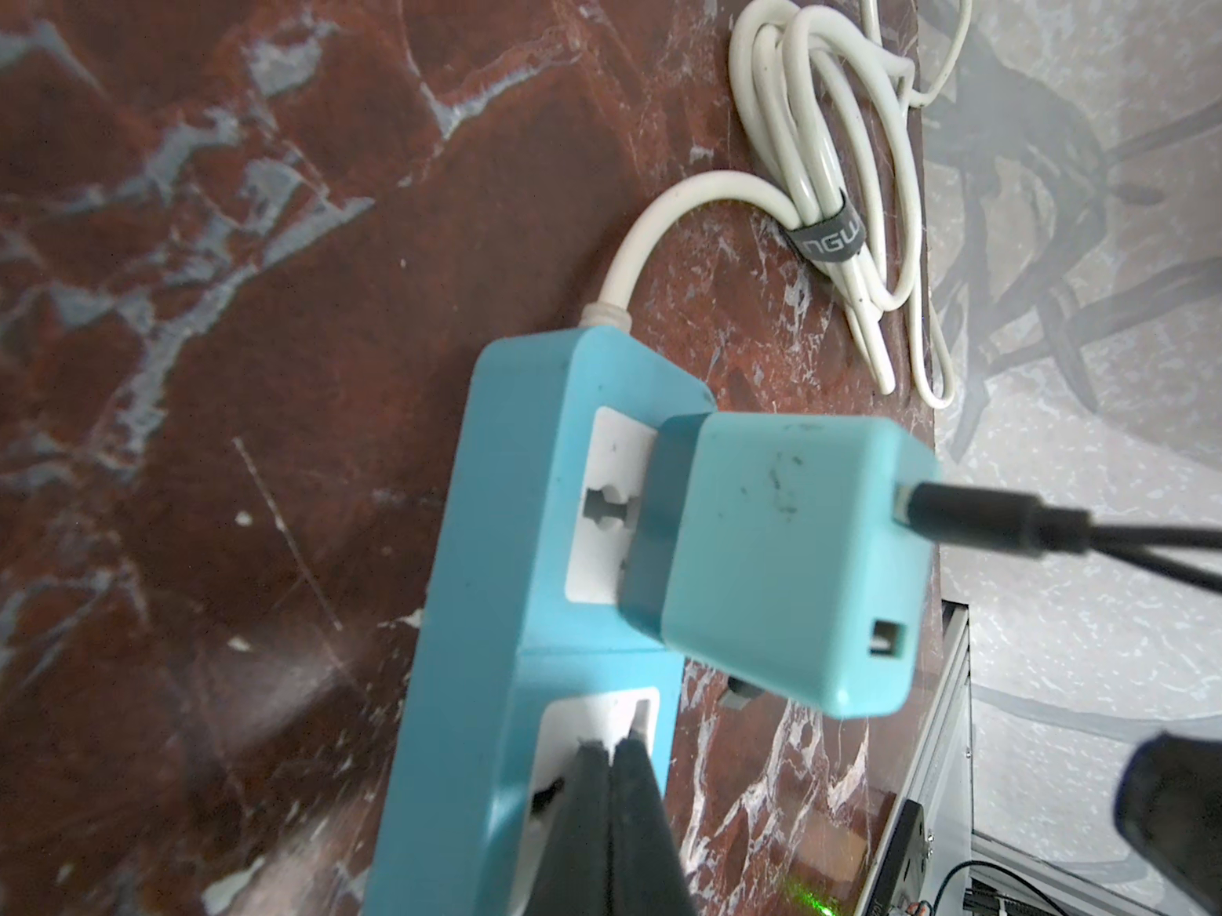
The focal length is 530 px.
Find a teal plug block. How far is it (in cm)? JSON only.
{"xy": [780, 573], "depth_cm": 8.1}
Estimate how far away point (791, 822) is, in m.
0.243
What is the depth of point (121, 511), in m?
0.073
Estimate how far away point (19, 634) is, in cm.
6.7
